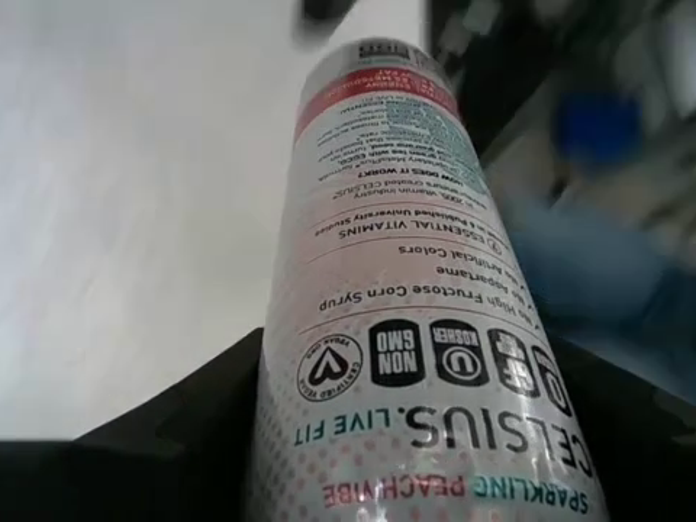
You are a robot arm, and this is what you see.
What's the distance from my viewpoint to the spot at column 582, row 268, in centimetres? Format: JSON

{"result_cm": 63.1}

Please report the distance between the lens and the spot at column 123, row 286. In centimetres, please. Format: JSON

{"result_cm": 21.1}

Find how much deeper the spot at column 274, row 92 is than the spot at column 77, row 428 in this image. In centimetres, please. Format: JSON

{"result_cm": 11.2}

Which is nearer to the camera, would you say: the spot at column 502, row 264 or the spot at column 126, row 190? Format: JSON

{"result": "spot at column 502, row 264"}

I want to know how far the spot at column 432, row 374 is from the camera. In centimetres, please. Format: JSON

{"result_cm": 6.4}

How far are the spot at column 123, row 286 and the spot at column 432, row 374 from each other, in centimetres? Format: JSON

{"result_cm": 18.5}

